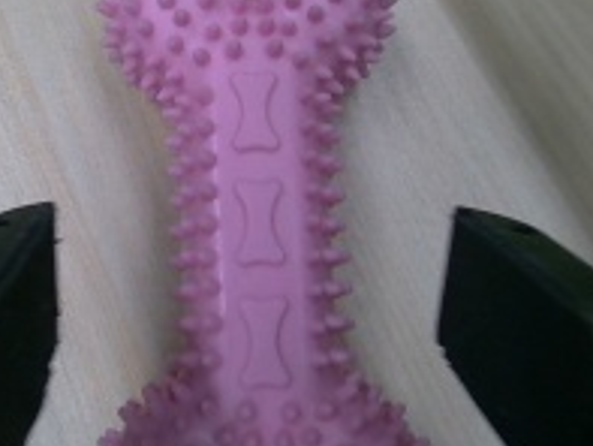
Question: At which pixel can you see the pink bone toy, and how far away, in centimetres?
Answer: [257, 275], 11.7 cm

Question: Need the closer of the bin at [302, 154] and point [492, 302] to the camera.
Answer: No bin in view, so I can't say.

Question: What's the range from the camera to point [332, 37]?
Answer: About 12.4 cm from the camera.

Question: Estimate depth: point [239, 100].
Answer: Maybe 12.0 cm.

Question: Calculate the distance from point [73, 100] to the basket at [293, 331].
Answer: I don't see any basket in this image.

